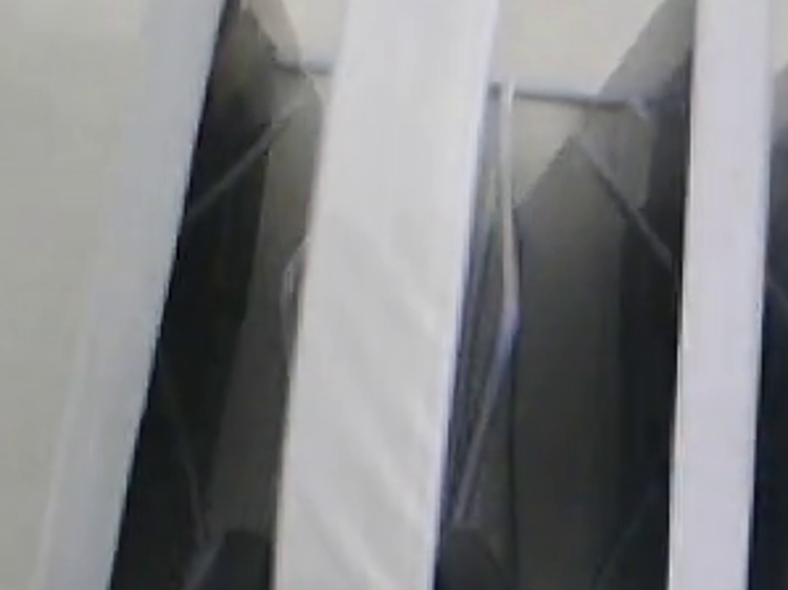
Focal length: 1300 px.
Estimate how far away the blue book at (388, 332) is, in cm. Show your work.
True size: about 1.2 cm
Edges: (298, 322), (458, 340)
Size in the image = sqrt((458 - 298)^2 + (340 - 322)^2) = 161 px
Depth = focal length * true size / size in the image = 1300 * 1.2 / 161 = 9.7 cm
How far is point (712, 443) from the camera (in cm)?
18.0
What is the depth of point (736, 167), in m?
0.185
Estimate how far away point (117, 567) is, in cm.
18.6
